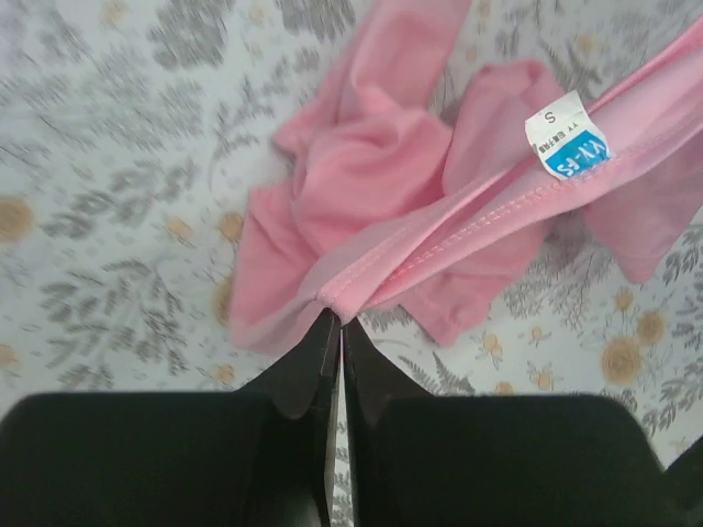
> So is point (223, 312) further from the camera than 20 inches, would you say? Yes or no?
No.
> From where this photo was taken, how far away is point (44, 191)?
I'd say 11.1 inches.
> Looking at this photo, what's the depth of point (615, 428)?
Around 1.2 inches.
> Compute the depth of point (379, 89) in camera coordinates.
11.4 inches from the camera.
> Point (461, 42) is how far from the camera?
Around 13.5 inches.
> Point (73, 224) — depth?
About 11.3 inches.
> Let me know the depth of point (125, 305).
Maybe 11.5 inches.
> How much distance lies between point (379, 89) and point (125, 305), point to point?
Close to 8.9 inches.
